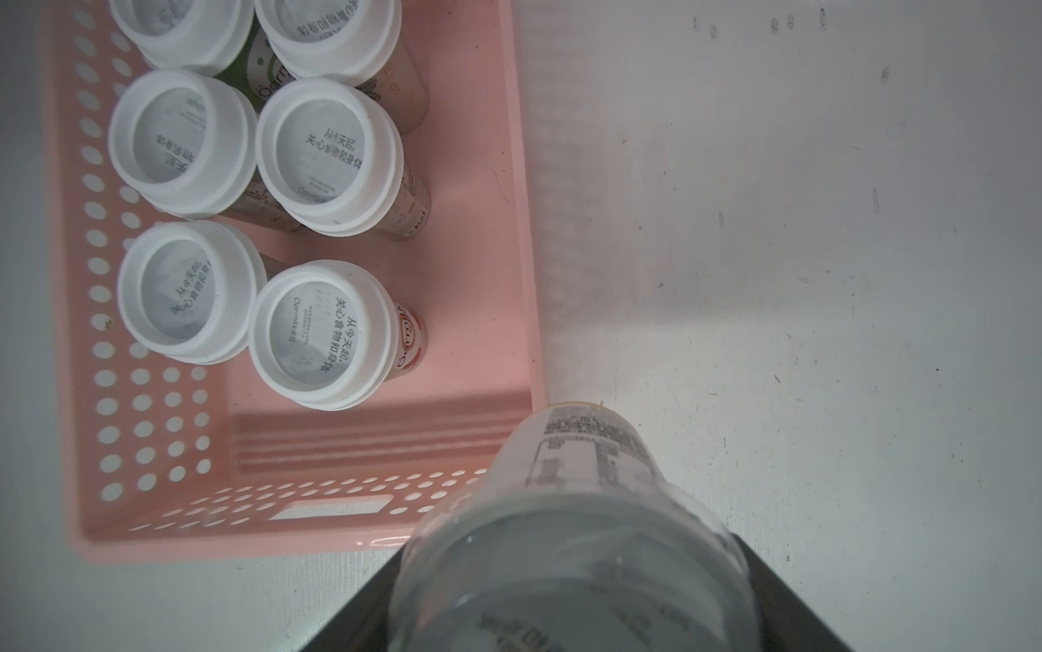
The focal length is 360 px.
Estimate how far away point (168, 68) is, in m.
0.190
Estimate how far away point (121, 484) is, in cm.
21.0
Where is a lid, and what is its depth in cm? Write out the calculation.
Position in the image: (331, 37)
Edges: (271, 42), (396, 42)
Size in pixels = 396 - 271 = 125 px
Real size: about 6.2 cm
Depth = focal length * real size / size in pixels = 360 * 6.2 / 125 = 17.9 cm
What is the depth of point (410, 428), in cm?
25.5
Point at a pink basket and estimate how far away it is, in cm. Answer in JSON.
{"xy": [204, 469], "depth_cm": 25.1}
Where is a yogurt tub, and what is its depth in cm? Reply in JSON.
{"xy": [334, 338], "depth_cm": 18.6}
